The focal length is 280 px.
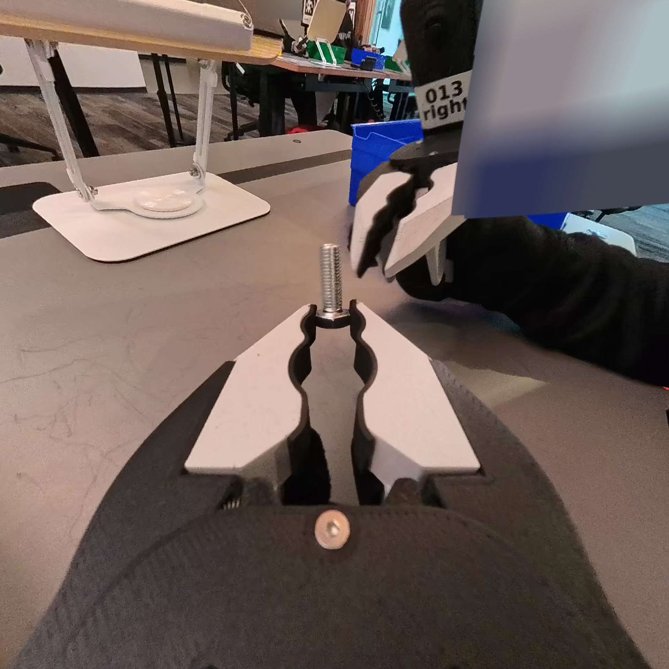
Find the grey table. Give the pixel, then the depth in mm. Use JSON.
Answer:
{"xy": [145, 344], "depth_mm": 213}

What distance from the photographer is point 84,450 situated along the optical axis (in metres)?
0.16

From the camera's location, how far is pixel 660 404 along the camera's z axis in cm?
25.3

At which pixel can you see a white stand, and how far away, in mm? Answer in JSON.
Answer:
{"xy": [152, 217], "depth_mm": 324}

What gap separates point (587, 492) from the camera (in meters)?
0.19

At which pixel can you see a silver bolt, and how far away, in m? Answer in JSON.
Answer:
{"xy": [331, 275], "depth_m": 0.127}

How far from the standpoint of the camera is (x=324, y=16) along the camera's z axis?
2.00 meters

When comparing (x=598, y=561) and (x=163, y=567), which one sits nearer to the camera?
(x=163, y=567)

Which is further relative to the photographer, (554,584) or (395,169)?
(395,169)

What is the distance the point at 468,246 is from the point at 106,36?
12.73 inches

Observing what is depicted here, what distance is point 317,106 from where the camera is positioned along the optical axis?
107.20 inches

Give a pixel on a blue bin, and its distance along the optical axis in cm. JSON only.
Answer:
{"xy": [380, 152], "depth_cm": 36.6}

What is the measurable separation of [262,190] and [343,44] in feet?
11.64

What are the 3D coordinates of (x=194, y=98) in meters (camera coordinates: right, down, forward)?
(-1.997, -3.383, 4.016)

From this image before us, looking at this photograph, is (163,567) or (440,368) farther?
(440,368)

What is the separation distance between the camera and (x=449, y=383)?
85 millimetres

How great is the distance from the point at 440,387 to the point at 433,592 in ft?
0.17

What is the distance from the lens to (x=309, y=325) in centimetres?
11.9

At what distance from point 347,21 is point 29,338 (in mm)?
3986

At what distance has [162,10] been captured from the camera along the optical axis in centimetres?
22.0

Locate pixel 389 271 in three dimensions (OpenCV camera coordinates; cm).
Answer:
(2.6, -3.1, 13.6)
